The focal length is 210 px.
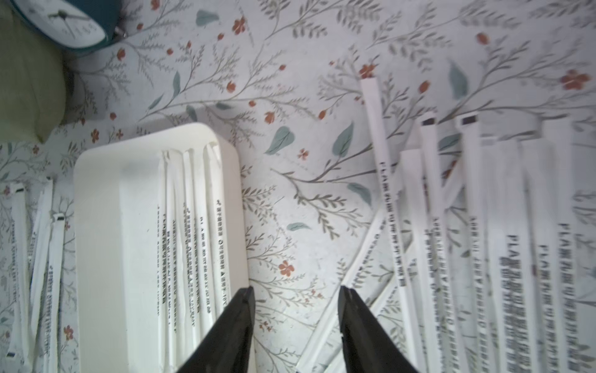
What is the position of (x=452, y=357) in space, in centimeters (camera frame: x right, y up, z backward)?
(11.9, -12.3, -15.7)

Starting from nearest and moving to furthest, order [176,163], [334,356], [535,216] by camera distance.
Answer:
[535,216]
[334,356]
[176,163]

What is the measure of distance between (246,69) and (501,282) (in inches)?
10.95

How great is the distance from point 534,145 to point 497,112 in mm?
32

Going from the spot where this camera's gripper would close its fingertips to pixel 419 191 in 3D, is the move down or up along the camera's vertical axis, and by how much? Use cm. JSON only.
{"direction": "up", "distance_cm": 4.5}

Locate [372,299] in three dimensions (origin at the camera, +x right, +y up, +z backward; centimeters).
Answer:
(6.7, -9.2, -17.8)

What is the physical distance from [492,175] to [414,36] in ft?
0.398

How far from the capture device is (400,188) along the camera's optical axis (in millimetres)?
175

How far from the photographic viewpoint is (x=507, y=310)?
0.498 feet

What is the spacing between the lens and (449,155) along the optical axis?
0.166 metres

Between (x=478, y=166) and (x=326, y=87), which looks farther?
(x=326, y=87)

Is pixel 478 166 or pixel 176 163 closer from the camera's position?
pixel 478 166

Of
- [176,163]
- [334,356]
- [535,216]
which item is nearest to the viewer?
[535,216]

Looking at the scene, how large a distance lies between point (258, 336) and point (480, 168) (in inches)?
9.35

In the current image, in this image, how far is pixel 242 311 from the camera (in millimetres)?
79

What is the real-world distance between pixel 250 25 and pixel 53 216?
0.369 m

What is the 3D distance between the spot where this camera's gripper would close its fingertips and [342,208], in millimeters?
106

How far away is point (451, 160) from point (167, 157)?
27.6cm

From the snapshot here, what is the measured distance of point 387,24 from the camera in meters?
0.181

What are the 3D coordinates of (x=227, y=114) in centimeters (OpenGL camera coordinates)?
(-7.3, 6.9, -22.4)

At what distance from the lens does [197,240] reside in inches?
8.93

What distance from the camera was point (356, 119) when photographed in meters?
0.186

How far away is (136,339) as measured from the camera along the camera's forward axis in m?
0.243

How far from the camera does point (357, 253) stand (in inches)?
7.19

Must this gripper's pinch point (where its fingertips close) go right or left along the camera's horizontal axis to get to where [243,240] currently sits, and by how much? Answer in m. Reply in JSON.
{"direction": "left", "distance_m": 0.052}

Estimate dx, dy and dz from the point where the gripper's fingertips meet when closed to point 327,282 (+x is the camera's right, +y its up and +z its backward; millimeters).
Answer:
(29, -33, -94)

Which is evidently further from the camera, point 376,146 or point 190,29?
point 190,29
